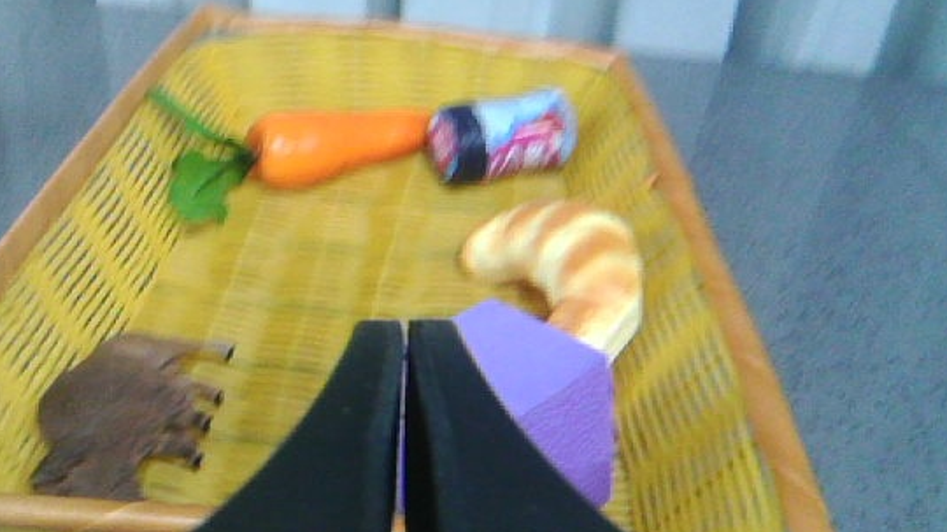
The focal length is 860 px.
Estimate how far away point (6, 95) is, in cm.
57.9
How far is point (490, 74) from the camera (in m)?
0.565
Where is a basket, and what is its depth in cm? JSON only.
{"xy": [716, 488], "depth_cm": 28.9}
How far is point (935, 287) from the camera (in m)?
0.479
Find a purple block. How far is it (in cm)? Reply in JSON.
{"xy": [548, 378], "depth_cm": 28.3}
